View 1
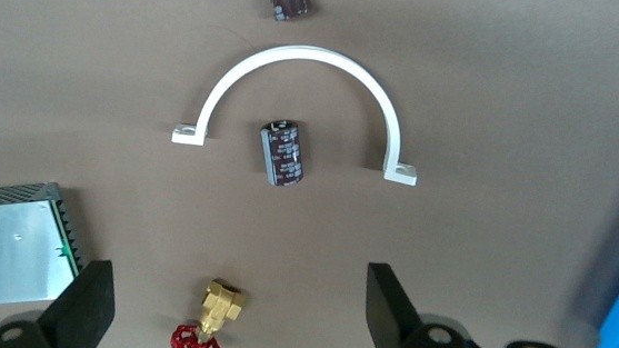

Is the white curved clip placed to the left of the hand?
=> Yes
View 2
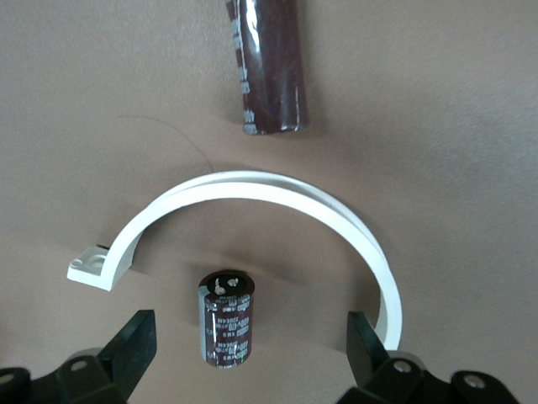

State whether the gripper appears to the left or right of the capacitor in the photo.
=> right
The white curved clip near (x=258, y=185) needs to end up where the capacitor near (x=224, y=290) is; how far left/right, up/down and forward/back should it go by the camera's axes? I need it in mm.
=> left 19, down 54, forward 27
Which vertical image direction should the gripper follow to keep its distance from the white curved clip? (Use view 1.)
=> down
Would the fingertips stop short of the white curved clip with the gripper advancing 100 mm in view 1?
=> Yes
